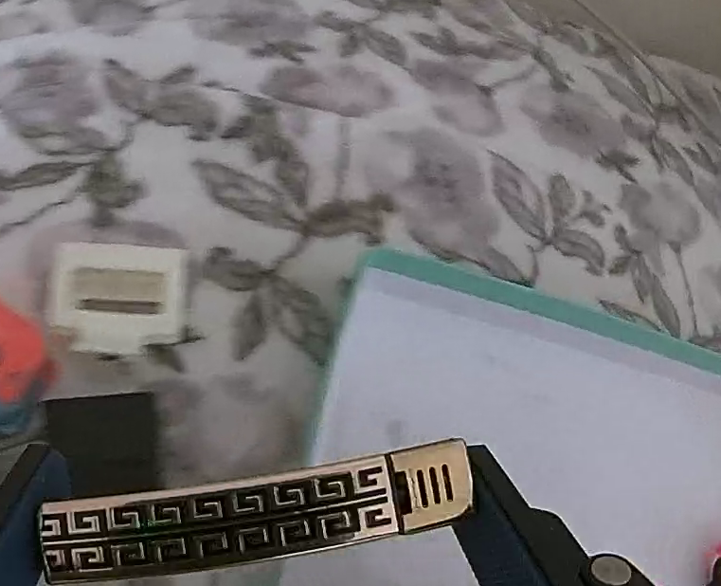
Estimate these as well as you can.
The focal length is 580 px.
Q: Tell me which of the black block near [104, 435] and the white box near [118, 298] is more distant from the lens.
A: The white box
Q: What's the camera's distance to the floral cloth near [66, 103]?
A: About 265 mm
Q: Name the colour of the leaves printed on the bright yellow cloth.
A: The cloth isn't bright yellow but whitish, and the leaves printed on it are grey-green.
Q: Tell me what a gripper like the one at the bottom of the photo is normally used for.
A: A gripper is normally used for grasping, holding and moving objects.
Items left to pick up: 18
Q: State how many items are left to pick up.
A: There are 18 items left to pick up.
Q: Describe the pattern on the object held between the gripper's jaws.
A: It has two rows of angular, maze-like Greek key shapes running along it.
